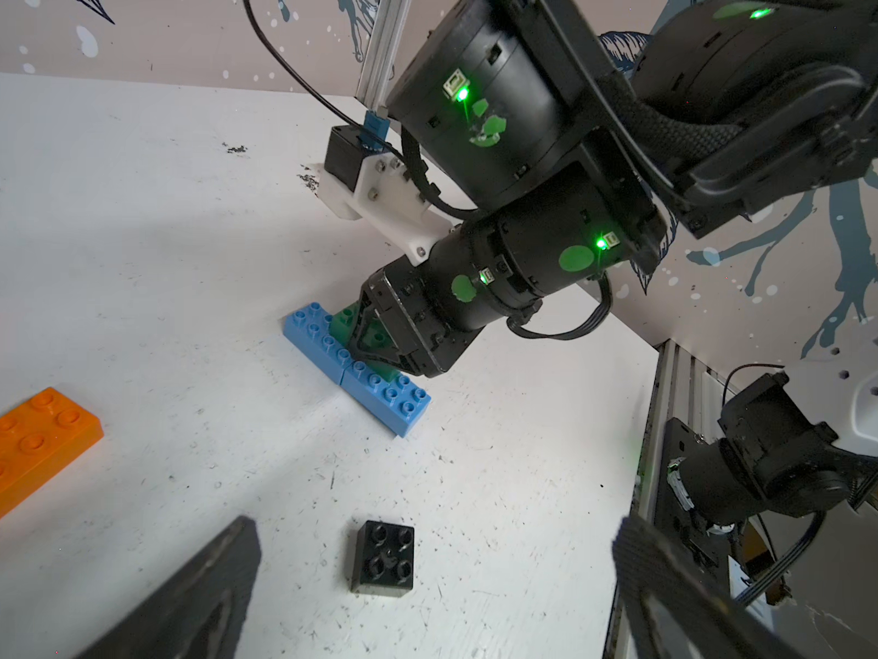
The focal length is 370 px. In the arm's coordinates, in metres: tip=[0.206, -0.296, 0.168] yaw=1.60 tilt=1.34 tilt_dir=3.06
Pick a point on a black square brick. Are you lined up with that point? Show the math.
Black square brick: pixel (383, 559)
Spot straight below the gripper: (311, 651)
Gap right in the image ≈ 0.027 m
Gap up in the image ≈ 0.036 m
Image right, in the arm's axes = (cos(yaw), sin(yaw)) = (cos(1.60), sin(1.60)) = (-0.029, 1.000)
Image up, in the arm's axes = (-sin(yaw), cos(yaw)) = (-1.000, -0.029)
Move = gap right · image right + gap up · image up = 0.027 · (-0.029, 1.000) + 0.036 · (-1.000, -0.029) = (-0.037, 0.026) m
New position = tip + move = (0.206, -0.296) + (-0.037, 0.026) = (0.169, -0.270) m
Distance to move = √((-0.037)² + 0.026²) = 0.045 m
Lined up (within 0.02 m)? 0.045 ≥ 0.02, so no
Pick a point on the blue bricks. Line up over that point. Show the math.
Blue bricks: pixel (400, 402)
Spot straight below the gripper: (311, 651)
Gap right in the image ≈ 0.030 m
Gap up in the image ≈ 0.139 m
Image right, in the arm's axes = (cos(yaw), sin(yaw)) = (cos(1.60), sin(1.60)) = (-0.029, 1.000)
Image up, in the arm's axes = (-sin(yaw), cos(yaw)) = (-1.000, -0.029)
Move = gap right · image right + gap up · image up = 0.030 · (-0.029, 1.000) + 0.139 · (-1.000, -0.029) = (-0.140, 0.026) m
New position = tip + move = (0.206, -0.296) + (-0.140, 0.026) = (0.066, -0.270) m
Distance to move = √((-0.140)² + 0.026²) = 0.142 m
Lined up to begin with (within 0.02 m)? 0.142 ≥ 0.02, so no
